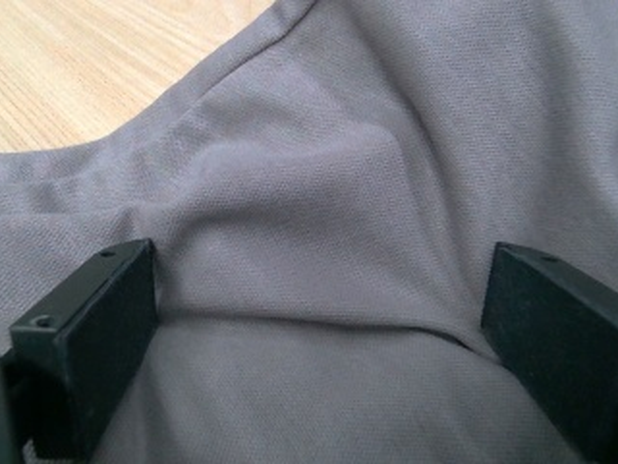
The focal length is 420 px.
Operator: How far is the spot at pixel [170, 420] from me, looking through this camera?
a: 9 cm
b: 16 cm
c: 30 cm
d: 5 cm
Robot: a
Operator: How far is the spot at pixel [553, 169] from me, looking through this camera?
a: 7 cm
b: 5 cm
c: 11 cm
Robot: c
Operator: How far is the grey cloth @ [323, 211] from me, looking through this camera?
a: 5 cm
b: 7 cm
c: 11 cm
Robot: c
